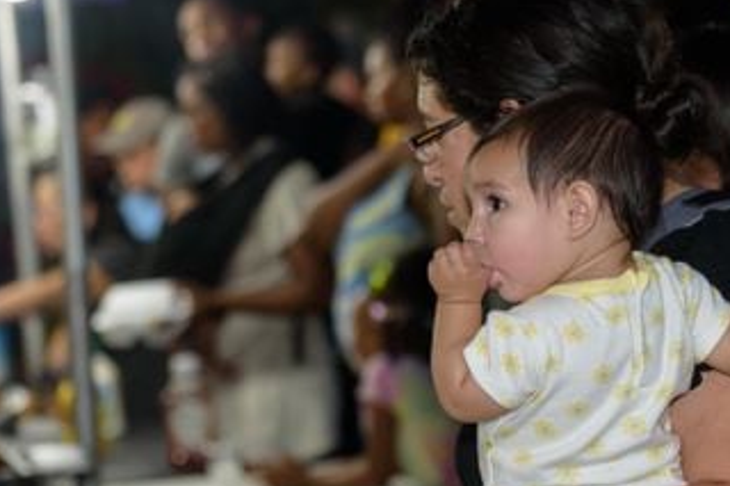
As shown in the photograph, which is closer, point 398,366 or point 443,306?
point 443,306

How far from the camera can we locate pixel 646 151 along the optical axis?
7.01 ft

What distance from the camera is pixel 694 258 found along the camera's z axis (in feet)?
7.27

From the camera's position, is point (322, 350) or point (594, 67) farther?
point (322, 350)

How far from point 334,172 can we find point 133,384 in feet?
11.3

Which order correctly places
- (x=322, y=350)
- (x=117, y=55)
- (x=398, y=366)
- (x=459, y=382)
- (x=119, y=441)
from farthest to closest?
(x=117, y=55), (x=119, y=441), (x=322, y=350), (x=398, y=366), (x=459, y=382)

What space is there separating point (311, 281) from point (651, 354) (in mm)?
4118

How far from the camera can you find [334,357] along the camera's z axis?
6.46 metres

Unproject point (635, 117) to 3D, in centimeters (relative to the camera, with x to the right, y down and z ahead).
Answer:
(31, -14, 225)

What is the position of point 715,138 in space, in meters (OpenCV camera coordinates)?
(0.46, -0.14, 2.57)

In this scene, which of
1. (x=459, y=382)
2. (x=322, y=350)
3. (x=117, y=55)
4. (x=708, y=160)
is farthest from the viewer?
(x=117, y=55)

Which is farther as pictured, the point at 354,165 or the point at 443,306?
the point at 354,165

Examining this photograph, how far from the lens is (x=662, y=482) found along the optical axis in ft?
7.05

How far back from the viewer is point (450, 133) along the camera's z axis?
2288 mm

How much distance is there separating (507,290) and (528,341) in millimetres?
86

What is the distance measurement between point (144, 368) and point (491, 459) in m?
8.23

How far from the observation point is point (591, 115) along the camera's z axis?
6.93 ft

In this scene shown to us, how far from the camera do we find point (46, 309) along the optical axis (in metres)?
7.48

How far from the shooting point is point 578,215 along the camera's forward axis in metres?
2.09

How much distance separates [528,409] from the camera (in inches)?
84.8

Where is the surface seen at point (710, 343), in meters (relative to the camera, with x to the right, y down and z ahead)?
(0.37, 0.11, 2.07)

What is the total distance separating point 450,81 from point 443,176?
0.12 meters

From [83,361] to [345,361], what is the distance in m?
1.47
